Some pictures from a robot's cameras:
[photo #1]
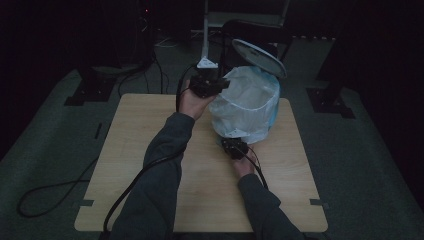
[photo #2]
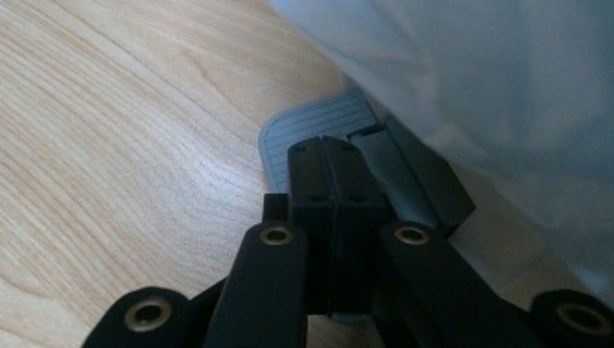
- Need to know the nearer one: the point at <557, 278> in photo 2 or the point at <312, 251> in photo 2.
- The point at <312, 251> in photo 2.
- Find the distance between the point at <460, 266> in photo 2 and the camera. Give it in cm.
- 6.7 centimetres.
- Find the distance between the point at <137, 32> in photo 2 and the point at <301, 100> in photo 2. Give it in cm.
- 7.8 centimetres.
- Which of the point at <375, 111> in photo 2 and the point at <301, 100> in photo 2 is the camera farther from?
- The point at <301, 100> in photo 2.
